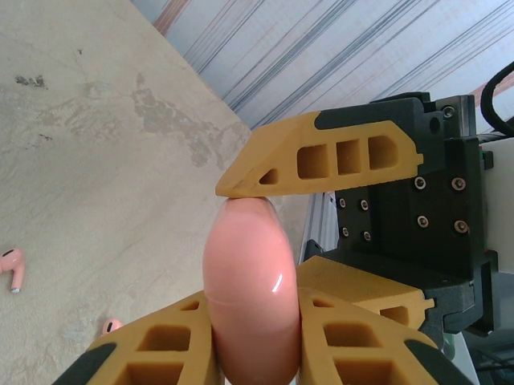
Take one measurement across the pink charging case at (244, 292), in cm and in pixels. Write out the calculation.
Actual size ≈ 1.9 cm
Endpoints: (206, 296), (296, 288)
Size in pixels = sqrt((296 - 206)^2 + (296 - 288)^2) = 90 px
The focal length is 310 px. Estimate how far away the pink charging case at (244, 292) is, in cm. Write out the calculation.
Depth = focal length * actual size / size in pixels = 310 * 1.9 / 90 = 6.5 cm
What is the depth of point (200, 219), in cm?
41.8
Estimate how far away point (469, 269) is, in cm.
11.5
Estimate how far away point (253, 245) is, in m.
0.07
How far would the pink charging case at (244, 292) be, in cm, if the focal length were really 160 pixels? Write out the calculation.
Depth = focal length * actual size / size in pixels = 160 * 1.9 / 90 = 3.4 cm
